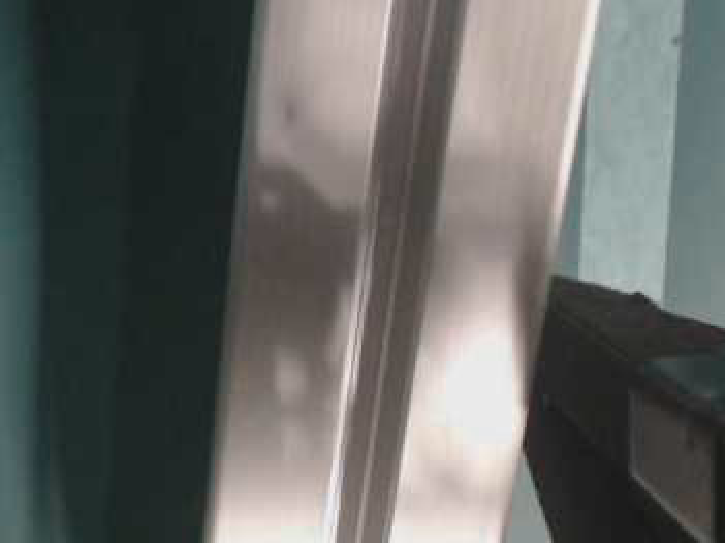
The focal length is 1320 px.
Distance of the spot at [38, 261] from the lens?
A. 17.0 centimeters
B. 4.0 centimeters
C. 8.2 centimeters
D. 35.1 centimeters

A. 17.0 centimeters

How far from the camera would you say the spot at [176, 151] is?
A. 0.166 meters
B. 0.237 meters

A. 0.166 meters

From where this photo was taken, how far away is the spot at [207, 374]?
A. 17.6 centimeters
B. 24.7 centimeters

A. 17.6 centimeters

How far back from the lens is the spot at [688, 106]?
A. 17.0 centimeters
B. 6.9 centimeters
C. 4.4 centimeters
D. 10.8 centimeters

A. 17.0 centimeters

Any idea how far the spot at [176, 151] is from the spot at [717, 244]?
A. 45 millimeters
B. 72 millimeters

B. 72 millimeters

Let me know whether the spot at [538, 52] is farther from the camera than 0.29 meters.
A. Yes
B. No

B. No

